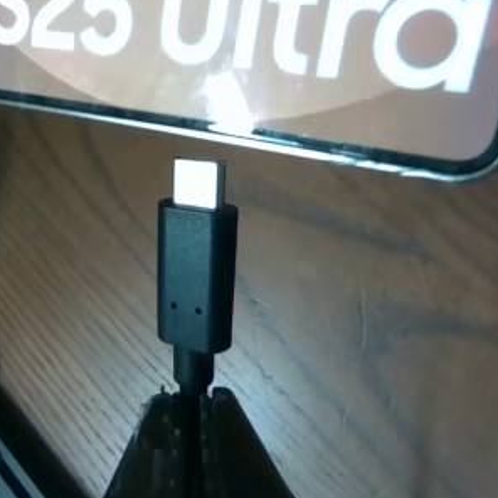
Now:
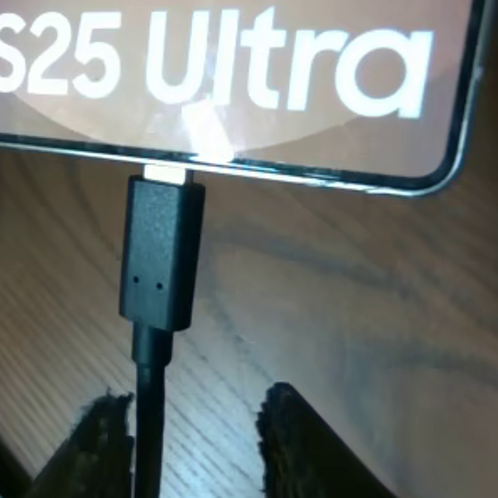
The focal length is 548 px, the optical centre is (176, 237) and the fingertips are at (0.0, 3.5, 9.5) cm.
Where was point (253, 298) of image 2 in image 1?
[268, 261]
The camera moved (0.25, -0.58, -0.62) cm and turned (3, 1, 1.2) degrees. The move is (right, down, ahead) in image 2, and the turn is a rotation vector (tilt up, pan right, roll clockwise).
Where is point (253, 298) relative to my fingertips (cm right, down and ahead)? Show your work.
Same point in image 1: (268, 261)
Lens distortion: small, but the parallax is too slight for a reliable depth
Depth by eye ≈ 26.4 cm
Right of the camera = (x - centre x) * depth / focal length = (253 - 176) * 26.4 / 548 = 3.7 cm
Down from the camera = (y - centre y) * depth / focal length = (298 - 237) * 26.4 / 548 = 2.9 cm
From the fingertips = (right, down, depth) - fingertips = (3.7, 2.9, 26.4) - (0.0, 3.5, 9.5) = (3.7, -0.6, 16.9) cm
Would the fingertips close on that exact spot? no
